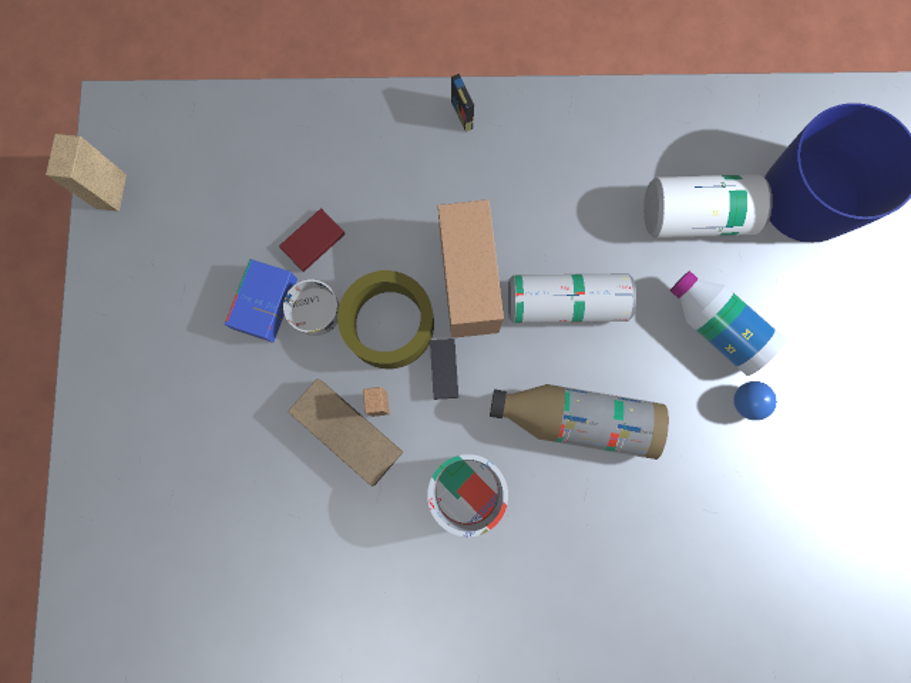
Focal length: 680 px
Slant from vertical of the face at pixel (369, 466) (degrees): 90
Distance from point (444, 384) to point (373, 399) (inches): 3.5
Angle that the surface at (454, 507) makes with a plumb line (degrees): 89
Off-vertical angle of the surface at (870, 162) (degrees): 5
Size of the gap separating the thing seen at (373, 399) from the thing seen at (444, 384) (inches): 2.0
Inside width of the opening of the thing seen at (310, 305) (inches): 2.2
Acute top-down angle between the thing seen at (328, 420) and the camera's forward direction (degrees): 49
